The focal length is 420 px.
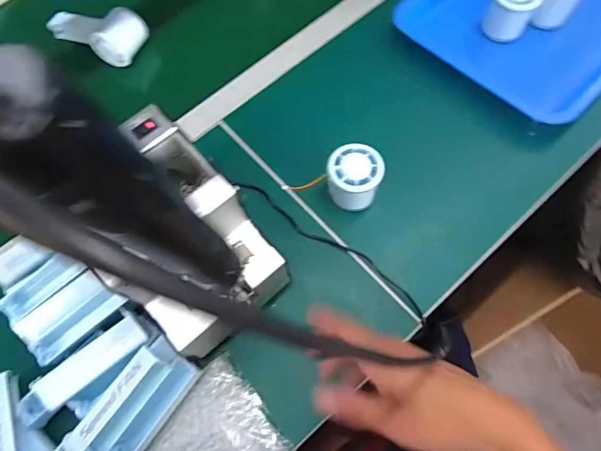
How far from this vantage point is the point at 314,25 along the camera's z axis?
594 mm

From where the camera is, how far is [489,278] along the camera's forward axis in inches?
34.61

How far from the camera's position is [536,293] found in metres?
0.861

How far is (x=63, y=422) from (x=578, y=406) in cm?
107.3

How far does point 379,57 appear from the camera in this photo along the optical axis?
0.546 meters

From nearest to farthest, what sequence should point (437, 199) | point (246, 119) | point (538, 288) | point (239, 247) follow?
1. point (239, 247)
2. point (437, 199)
3. point (246, 119)
4. point (538, 288)

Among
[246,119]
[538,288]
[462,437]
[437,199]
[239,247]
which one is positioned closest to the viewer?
[462,437]

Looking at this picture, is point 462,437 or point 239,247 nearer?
point 462,437

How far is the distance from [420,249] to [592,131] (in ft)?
0.837

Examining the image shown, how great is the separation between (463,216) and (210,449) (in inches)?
14.24

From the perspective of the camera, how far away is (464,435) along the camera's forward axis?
29.0cm

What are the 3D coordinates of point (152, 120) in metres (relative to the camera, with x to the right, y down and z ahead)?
(-0.133, -0.095, 0.368)

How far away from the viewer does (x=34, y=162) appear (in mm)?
106

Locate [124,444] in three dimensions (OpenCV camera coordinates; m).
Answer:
(-0.164, 0.203, 0.390)

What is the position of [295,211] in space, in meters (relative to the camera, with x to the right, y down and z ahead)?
(-0.006, -0.017, 0.486)

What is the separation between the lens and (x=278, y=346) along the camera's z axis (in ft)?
1.446

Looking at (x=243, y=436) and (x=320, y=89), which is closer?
(x=243, y=436)

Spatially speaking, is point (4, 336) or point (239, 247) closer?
point (239, 247)

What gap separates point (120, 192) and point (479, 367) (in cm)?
107.1

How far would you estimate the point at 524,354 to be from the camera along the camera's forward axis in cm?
104.4

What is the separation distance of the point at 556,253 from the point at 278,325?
2.109 ft

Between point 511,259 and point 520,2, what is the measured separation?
516mm

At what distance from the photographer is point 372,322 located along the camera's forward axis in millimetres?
445
